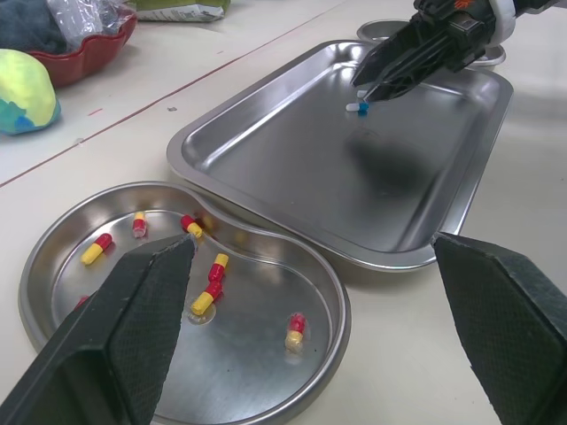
the blue-white capsule seen at x=357, y=107 depth: 34.2 centimeters
greater camera distance (the spot at x=18, y=37, the spot at x=267, y=61): the spot at x=267, y=61
the spot at x=177, y=208 depth estimate: 22.9 centimeters
the blue-white capsule seen at x=357, y=107 to the spot at x=150, y=316 straight line: 31.6 centimeters
nearer to lens (the spot at x=150, y=316 / the spot at x=519, y=142): the spot at x=150, y=316
